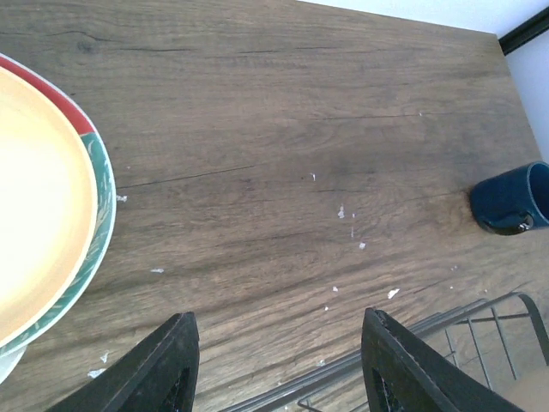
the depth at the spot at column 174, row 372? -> Around 75 millimeters.
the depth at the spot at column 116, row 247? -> Around 276 millimeters.
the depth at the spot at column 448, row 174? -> Around 489 millimeters.
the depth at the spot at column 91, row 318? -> Around 257 millimeters.
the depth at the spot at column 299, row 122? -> Around 392 millimeters.
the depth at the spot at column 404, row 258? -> Around 413 millimeters.
